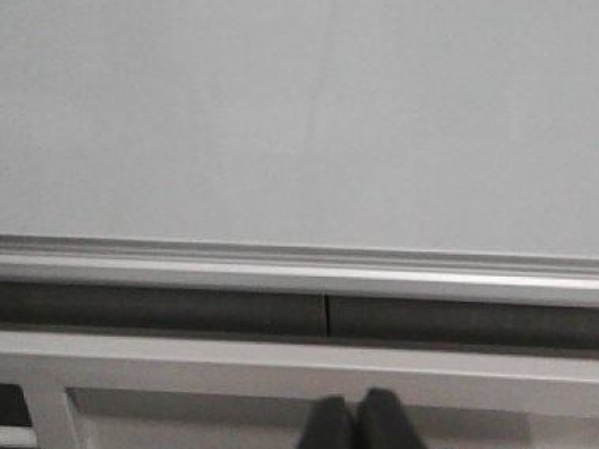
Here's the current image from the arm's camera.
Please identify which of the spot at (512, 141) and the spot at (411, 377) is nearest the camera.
spot at (512, 141)
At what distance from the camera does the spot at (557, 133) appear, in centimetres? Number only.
26.9
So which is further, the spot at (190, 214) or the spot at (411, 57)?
spot at (190, 214)
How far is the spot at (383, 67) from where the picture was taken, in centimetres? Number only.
26.7
